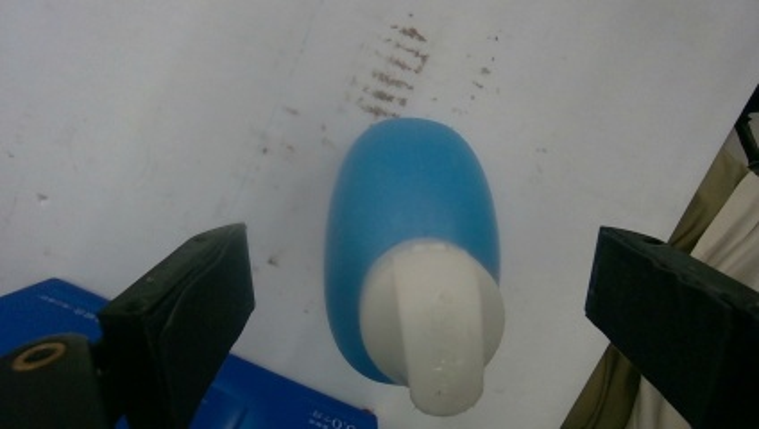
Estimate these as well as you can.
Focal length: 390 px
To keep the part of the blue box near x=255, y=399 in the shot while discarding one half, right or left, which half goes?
right

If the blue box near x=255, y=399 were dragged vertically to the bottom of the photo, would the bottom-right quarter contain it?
no

